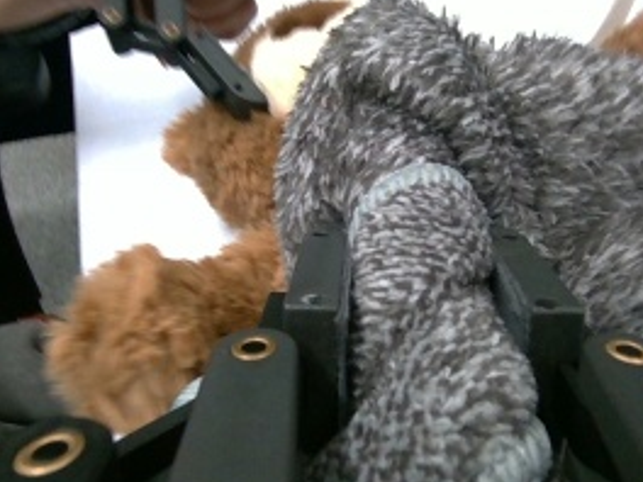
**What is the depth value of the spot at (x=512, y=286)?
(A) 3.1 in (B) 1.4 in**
(A)

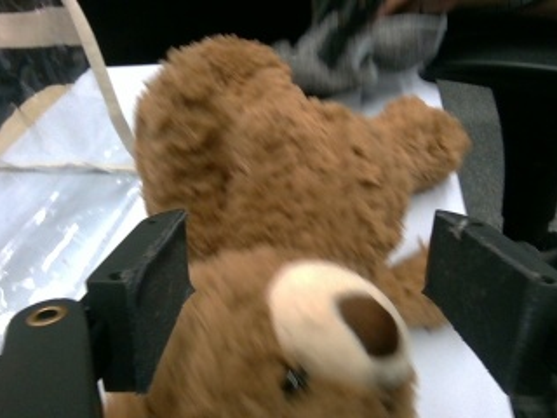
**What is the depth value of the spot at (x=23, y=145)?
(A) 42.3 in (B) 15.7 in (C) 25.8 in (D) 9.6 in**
(B)

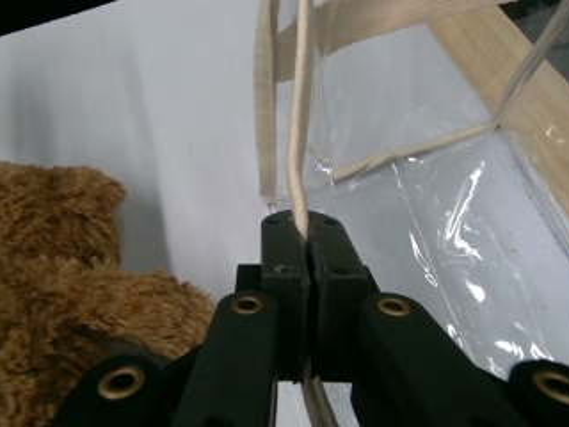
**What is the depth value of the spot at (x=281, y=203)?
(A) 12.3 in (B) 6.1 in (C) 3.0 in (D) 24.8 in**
(A)

